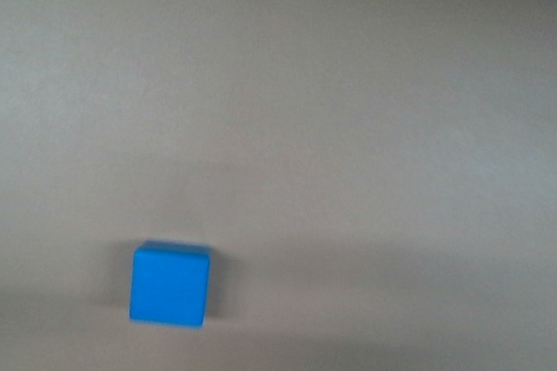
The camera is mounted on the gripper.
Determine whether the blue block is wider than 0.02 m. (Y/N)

Y

